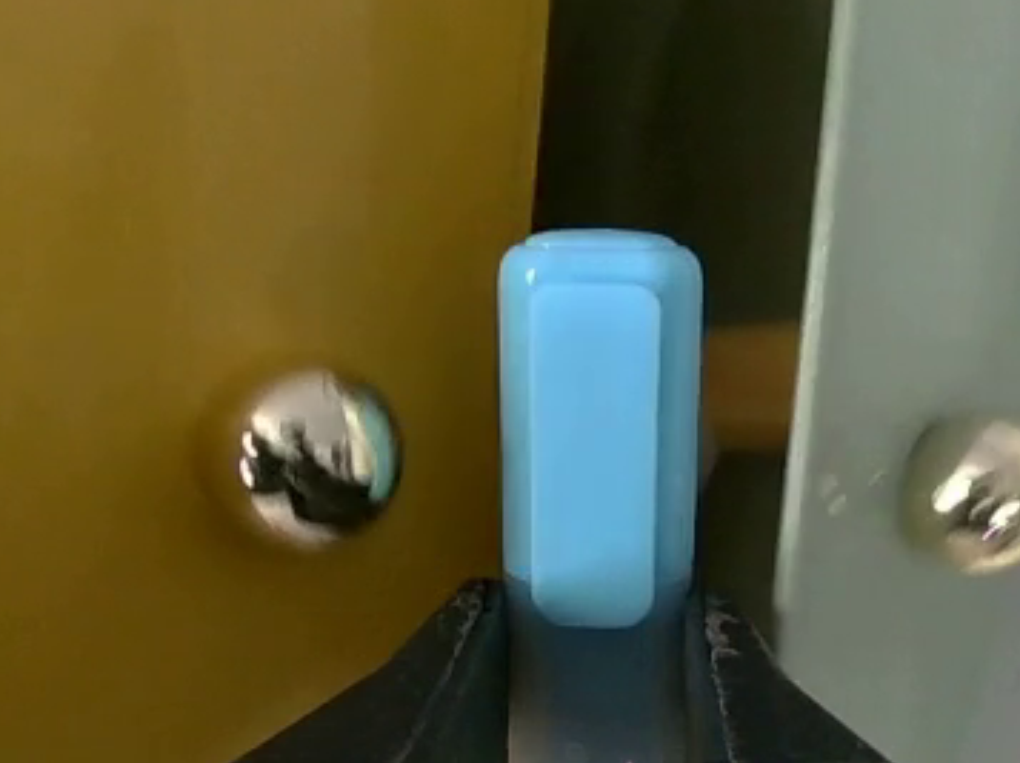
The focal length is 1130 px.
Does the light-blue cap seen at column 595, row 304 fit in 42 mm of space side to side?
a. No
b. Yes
b
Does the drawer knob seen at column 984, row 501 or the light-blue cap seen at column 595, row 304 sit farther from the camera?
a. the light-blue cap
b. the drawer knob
b
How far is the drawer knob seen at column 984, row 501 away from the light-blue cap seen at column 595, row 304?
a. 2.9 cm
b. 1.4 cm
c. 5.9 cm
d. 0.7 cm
c
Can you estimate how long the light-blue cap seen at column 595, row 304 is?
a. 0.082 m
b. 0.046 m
b
